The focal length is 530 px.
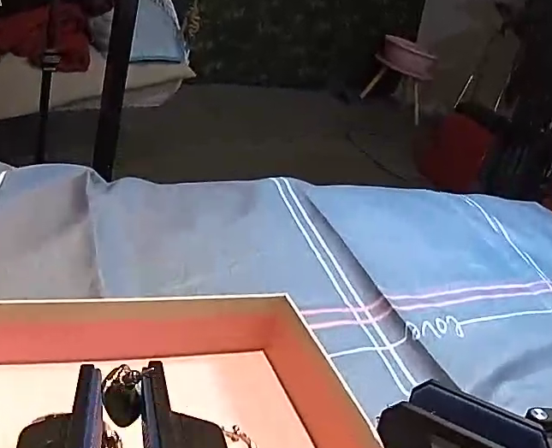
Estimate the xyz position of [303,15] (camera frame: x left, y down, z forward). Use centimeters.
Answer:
(-19.2, -108.5, 263.6)

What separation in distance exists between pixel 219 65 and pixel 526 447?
8.196 ft

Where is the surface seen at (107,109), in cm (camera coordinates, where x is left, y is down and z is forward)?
(28.2, -20.0, 85.3)

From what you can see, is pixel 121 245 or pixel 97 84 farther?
pixel 97 84

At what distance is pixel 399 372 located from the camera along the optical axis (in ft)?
1.236

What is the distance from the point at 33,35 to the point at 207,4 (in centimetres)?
127.1

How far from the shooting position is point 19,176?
41.5 cm

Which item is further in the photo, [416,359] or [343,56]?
[343,56]

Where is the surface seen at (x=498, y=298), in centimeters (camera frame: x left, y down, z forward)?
(-23.1, 7.1, 49.9)

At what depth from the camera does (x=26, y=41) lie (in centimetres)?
116.4

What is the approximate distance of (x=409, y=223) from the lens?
58.1 cm

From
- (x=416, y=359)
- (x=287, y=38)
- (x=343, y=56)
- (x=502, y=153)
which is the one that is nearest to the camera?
(x=416, y=359)

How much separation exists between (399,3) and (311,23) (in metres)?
0.745

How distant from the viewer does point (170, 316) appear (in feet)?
0.992

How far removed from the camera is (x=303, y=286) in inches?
16.89

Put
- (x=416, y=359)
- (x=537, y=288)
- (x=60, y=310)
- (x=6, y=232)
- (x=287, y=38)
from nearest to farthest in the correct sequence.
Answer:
(x=60, y=310) < (x=6, y=232) < (x=416, y=359) < (x=537, y=288) < (x=287, y=38)

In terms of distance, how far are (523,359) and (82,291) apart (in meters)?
0.364

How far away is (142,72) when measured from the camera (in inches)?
53.17

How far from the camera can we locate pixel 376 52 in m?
3.047

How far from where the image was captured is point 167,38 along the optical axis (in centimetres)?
143.2

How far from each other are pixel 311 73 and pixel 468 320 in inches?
101.02

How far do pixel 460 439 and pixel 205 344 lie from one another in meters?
0.210
